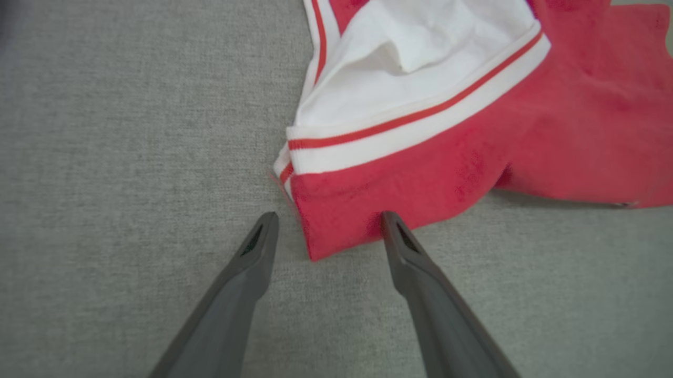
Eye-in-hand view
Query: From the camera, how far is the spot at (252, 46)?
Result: 12.6 cm
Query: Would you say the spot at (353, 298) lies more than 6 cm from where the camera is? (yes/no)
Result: Yes
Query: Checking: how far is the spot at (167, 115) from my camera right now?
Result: 10.8 cm
